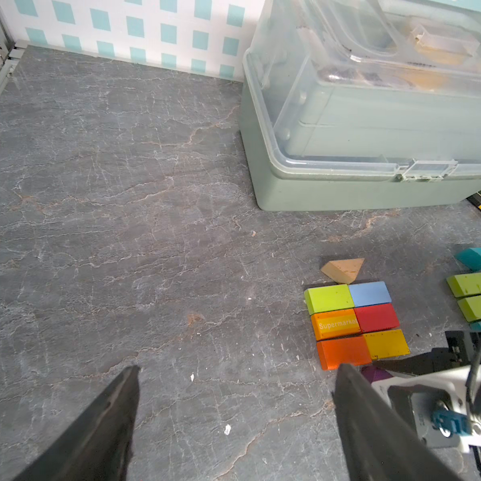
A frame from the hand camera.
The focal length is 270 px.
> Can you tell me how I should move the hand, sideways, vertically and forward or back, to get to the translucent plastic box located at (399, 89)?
Using the gripper's own axes, the move from the fingertips to the translucent plastic box is 0.164 meters to the right, 0.087 meters up and 0.239 meters forward.
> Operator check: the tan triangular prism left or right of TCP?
In this image, the tan triangular prism sits on the gripper's right.
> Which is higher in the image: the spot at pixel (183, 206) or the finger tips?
In the image, the spot at pixel (183, 206) appears higher than the finger tips.
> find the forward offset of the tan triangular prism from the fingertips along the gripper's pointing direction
The axial distance from the jaws to the tan triangular prism is 0.245 meters.
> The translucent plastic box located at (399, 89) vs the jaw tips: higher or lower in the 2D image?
The translucent plastic box located at (399, 89) is higher in the 2D image.
